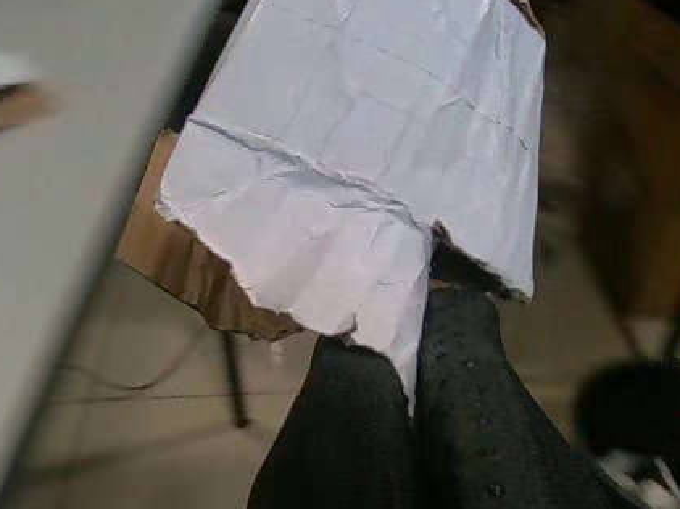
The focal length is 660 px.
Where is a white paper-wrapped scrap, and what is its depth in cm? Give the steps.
Position in the image: (364, 121)
Edges: (226, 48), (534, 213)
Apparent span = sqrt((534 - 226)**2 + (213 - 48)**2) = 349 px
Real span ~ 5.4 cm
Distance = focal length * real span / apparent span = 660 * 5.4 / 349 = 10.2 cm
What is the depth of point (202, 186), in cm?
9.0
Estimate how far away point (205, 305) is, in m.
0.100
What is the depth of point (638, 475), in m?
0.890
